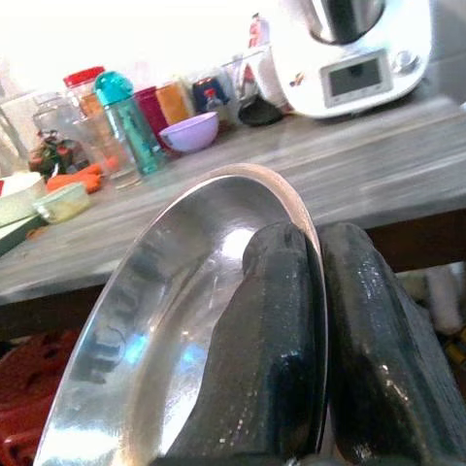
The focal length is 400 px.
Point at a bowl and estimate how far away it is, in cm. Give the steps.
Location: (190, 135)
Endpoints: (166, 143), (217, 126)
Apparent size = √((217 - 166)² + (143 - 126)²) = 54 px
Actual size ≈ 11.8 cm
Depth = focal length · actual size / apparent size = 400 · 11.8 / 54 = 87.4 cm
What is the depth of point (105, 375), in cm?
18.4
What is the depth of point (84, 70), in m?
0.93
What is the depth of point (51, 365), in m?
0.79
